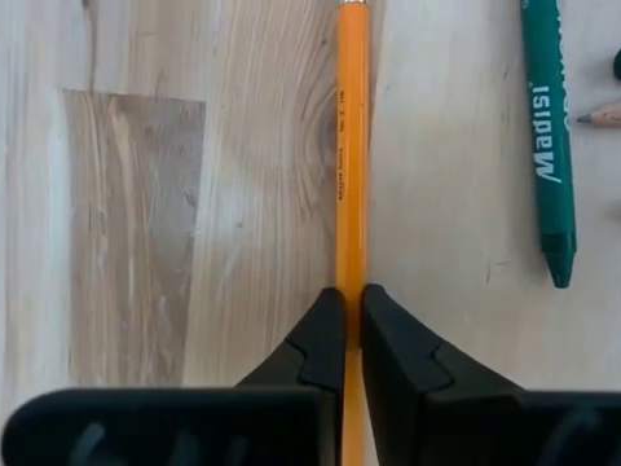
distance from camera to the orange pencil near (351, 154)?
10.3 cm
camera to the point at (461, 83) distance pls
10.3 cm
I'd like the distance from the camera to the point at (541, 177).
10.0 cm
